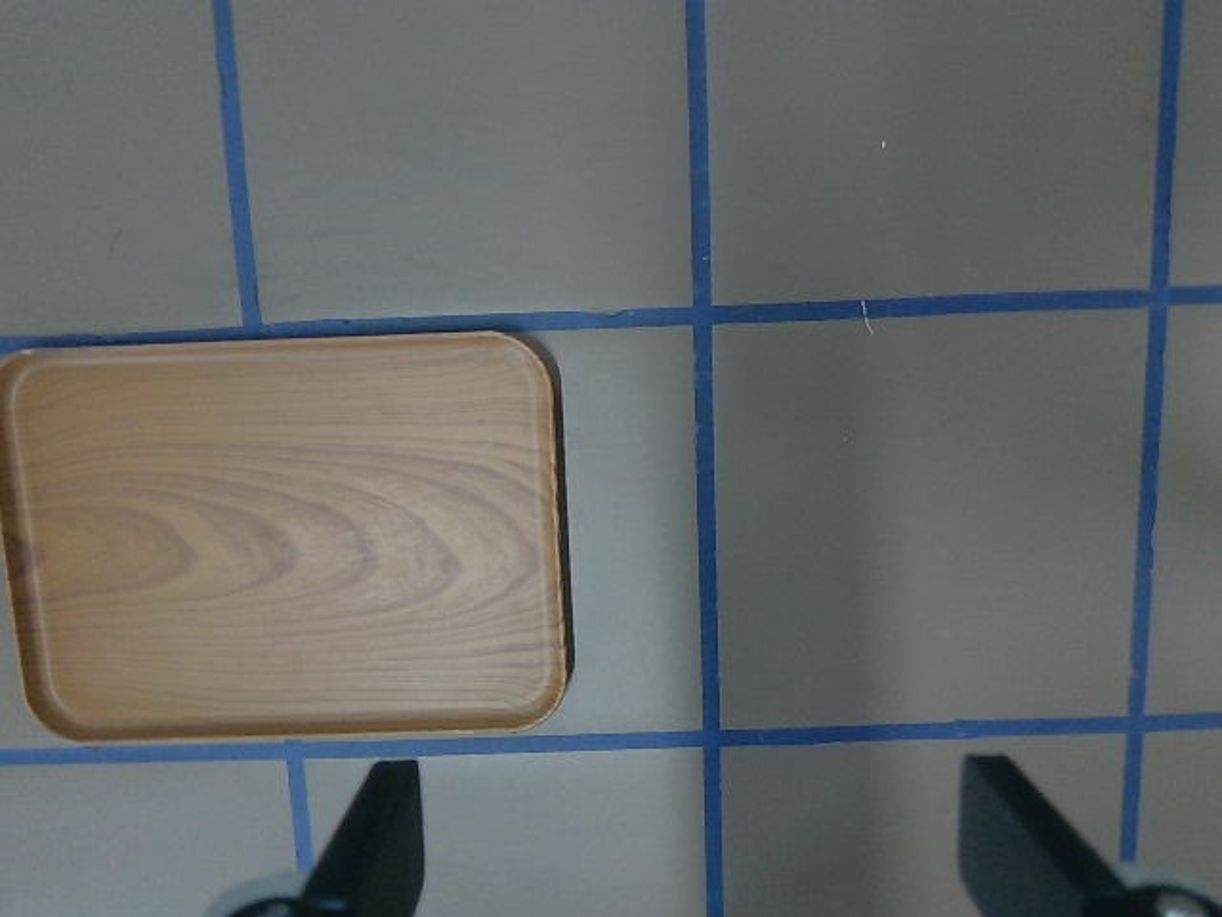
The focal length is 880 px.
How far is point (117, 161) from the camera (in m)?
0.468
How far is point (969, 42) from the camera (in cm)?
45.3
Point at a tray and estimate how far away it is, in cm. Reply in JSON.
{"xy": [289, 533], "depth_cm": 49.5}
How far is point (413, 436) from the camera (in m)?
0.486
